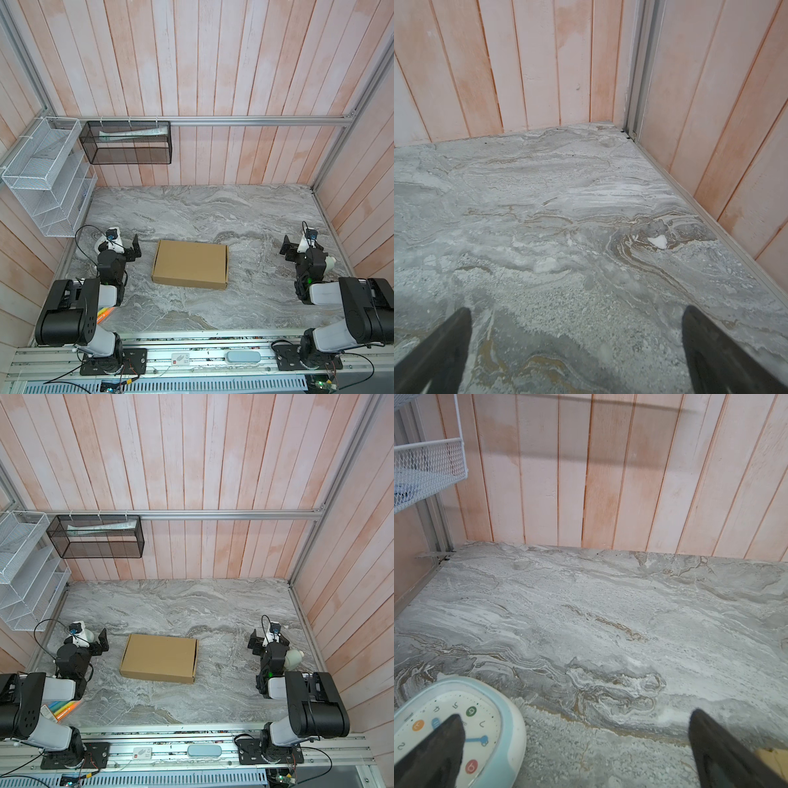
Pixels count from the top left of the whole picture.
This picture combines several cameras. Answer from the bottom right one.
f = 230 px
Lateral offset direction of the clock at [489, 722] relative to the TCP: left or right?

Left

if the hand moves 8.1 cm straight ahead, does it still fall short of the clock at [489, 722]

No

